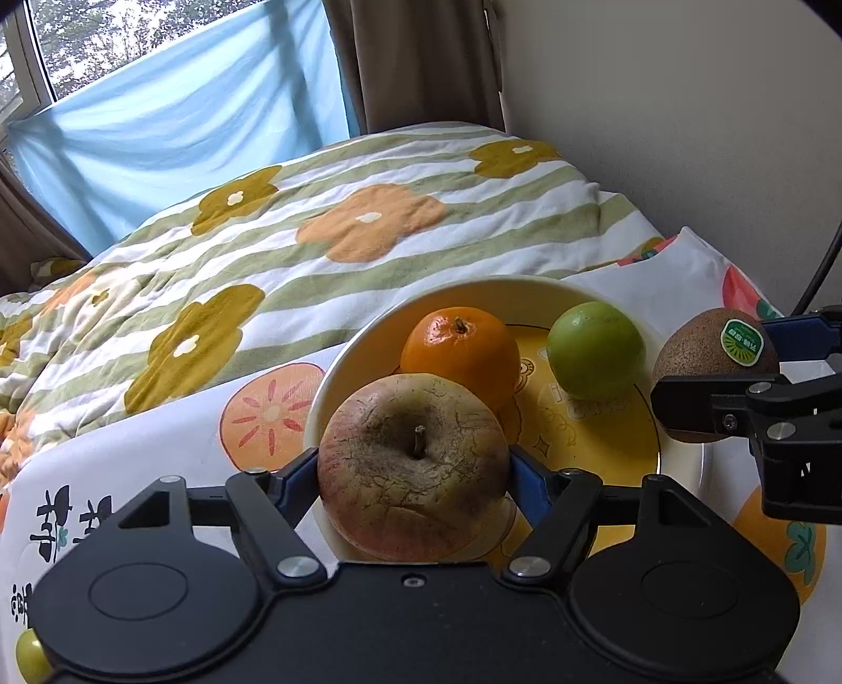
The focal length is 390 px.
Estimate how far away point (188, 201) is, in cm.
96.7
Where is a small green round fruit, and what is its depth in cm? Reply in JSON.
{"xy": [596, 350], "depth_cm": 17.4}
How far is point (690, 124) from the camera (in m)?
0.517
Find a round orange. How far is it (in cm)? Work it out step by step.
Pixel: (461, 353)
Edges: (414, 328), (519, 377)
Apparent size = √((519 − 414)² + (377 − 328)²) = 116 px
True size ≈ 5.8 cm
Depth = focal length × true size ÷ apparent size = 390 × 5.8 ÷ 116 = 19.5 cm
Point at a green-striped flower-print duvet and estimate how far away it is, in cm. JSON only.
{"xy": [316, 211], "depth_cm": 78.0}
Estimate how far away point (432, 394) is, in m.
0.133
